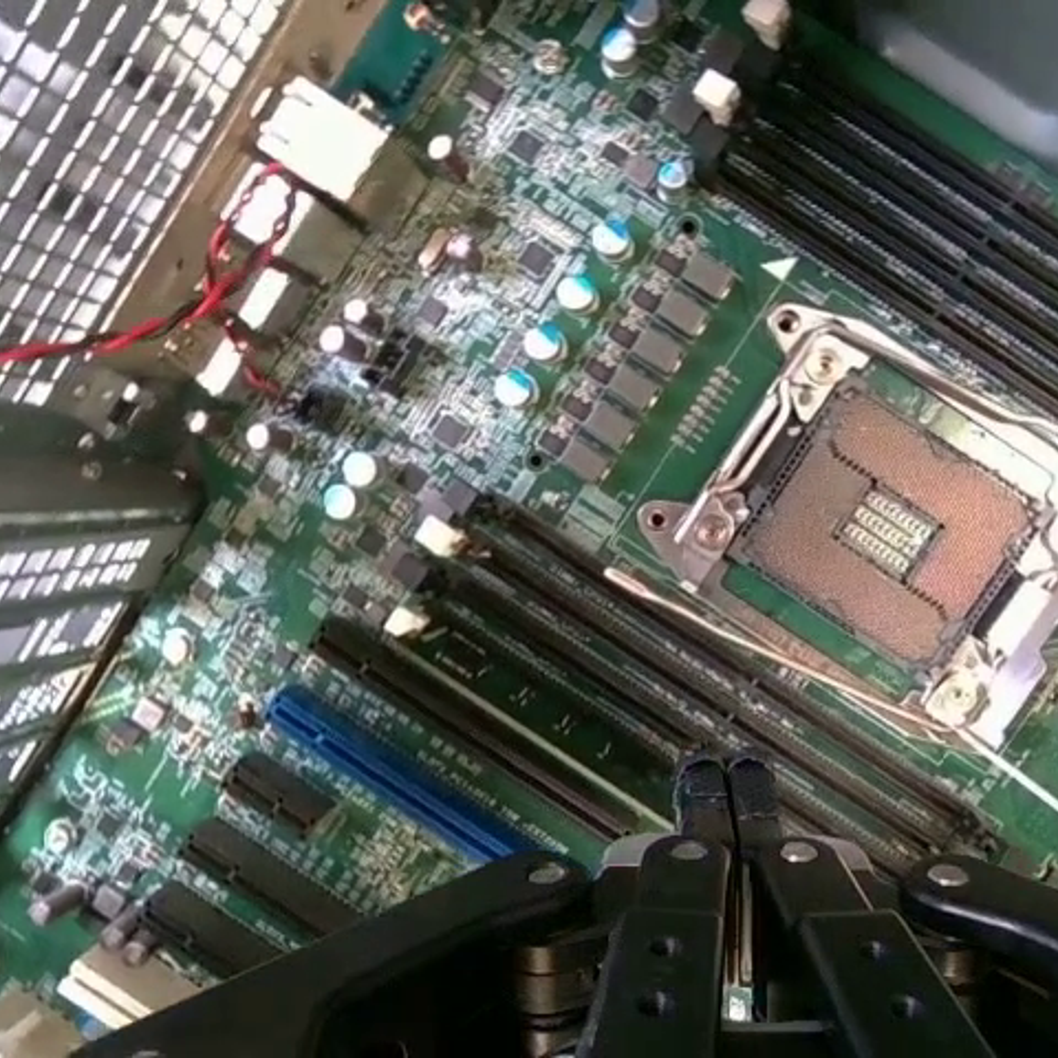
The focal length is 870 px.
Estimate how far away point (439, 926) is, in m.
0.091
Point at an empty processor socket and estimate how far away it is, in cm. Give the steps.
Pixel: (895, 527)
Endpoints: (781, 463), (992, 596)
Span in the image = √((992 - 781)² + (596 - 463)²) = 249 px
Physical span ≈ 5.9 cm
Distance = focal length · physical span / span in the image = 870 · 5.9 / 249 = 20.6 cm
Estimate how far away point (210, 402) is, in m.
0.213
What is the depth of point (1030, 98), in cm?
19.1
